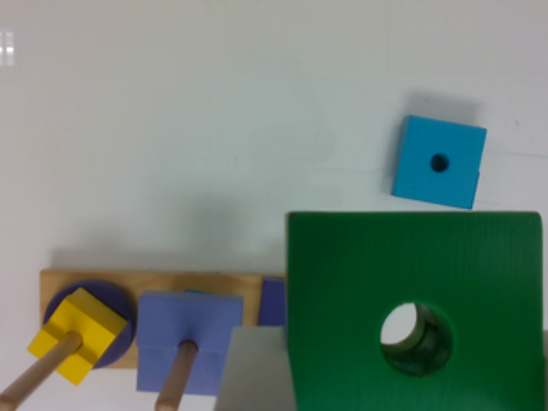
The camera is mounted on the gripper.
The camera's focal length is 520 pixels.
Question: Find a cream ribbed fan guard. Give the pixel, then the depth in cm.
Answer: I can't spot any cream ribbed fan guard.

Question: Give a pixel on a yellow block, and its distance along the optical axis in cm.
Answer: (x=76, y=333), 41.2 cm

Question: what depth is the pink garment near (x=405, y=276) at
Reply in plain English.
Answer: I can't spot any pink garment.

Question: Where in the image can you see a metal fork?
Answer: I'd need a view that shows the metal fork, and this one doesn't.

